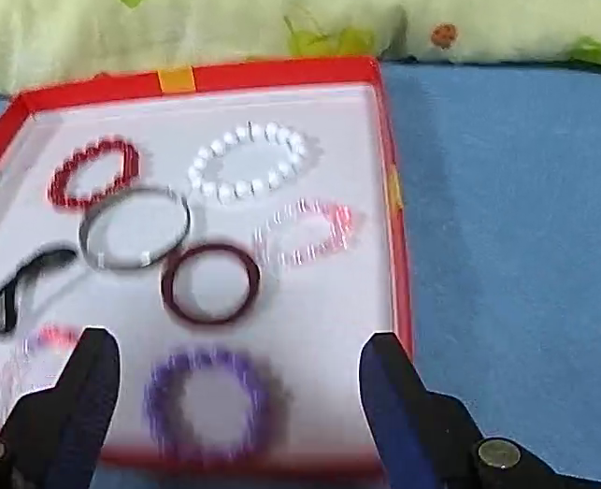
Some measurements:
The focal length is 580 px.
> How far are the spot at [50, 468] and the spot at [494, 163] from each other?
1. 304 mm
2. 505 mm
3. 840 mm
1. 304 mm
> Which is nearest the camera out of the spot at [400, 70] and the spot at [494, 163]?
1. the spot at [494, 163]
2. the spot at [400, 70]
1. the spot at [494, 163]
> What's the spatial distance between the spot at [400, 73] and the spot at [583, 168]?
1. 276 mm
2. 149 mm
2. 149 mm
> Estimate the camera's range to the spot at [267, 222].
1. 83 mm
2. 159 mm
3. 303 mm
3. 303 mm
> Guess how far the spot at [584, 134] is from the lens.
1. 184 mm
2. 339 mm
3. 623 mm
2. 339 mm
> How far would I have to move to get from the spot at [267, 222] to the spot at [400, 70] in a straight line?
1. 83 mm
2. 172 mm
2. 172 mm
